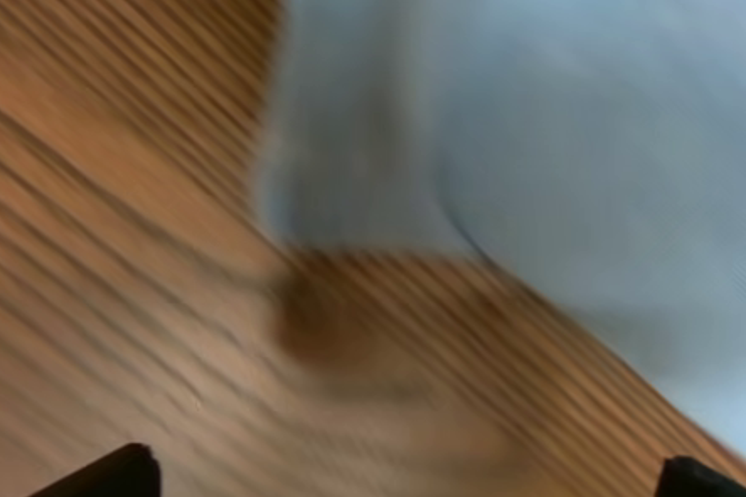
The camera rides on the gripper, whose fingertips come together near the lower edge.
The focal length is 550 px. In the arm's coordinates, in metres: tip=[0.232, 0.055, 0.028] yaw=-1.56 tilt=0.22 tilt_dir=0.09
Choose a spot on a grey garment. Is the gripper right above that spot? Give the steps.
Grey garment: pixel (669, 138)
Going straight down, the gripper lands at: (410, 391)
Error right in the picture ≈ 0.055 m
Error up in the picture ≈ 0.057 m
Picture right, in the arm's axes = (cos(yaw), sin(yaw)) = (cos(-1.56), sin(-1.56)) = (0.011, -1.000)
Picture up, in the arm's axes = (-sin(yaw), cos(yaw)) = (1.000, 0.011)
Move = error right × picture right + error up × picture up = 0.055 × (0.011, -1.000) + 0.057 × (1.000, 0.011) = (0.058, -0.054) m
New position = tip + move = (0.232, 0.055) + (0.058, -0.054) = (0.290, 0.001) m
Length of the move = √(0.058² + (-0.054)²) = 0.079 m
Lined up (within 0.02 m)? 0.079 ≥ 0.02, so no
